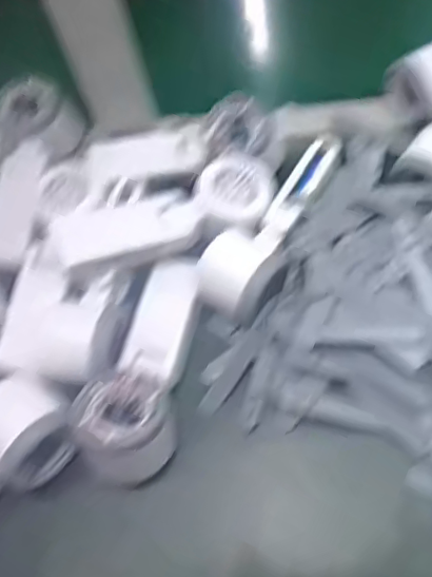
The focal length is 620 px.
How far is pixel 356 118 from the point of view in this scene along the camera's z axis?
0.538 meters

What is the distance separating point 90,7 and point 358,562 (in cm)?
42.2

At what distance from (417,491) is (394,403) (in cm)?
5.8

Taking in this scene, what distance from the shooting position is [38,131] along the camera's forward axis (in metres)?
0.538

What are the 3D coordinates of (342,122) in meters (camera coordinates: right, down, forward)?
(0.114, -0.147, 0.537)

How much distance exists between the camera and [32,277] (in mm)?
472

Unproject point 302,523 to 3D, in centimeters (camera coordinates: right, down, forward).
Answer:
(5.9, 15.7, 41.0)

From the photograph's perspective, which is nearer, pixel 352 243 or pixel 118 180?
pixel 352 243

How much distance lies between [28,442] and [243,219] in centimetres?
21.4

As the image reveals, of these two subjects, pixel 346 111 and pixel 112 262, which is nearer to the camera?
pixel 112 262

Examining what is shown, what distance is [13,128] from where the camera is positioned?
53.7 cm

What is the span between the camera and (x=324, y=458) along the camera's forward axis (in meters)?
0.420

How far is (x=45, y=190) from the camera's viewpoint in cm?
49.9

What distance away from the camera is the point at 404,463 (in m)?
0.403

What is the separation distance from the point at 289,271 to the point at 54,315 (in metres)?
0.174

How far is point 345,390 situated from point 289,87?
1101mm

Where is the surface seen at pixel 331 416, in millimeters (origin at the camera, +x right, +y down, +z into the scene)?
(81, 88, 423)

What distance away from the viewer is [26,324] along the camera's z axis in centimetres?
46.1

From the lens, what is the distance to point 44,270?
46.8cm

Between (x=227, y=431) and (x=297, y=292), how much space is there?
0.364 feet
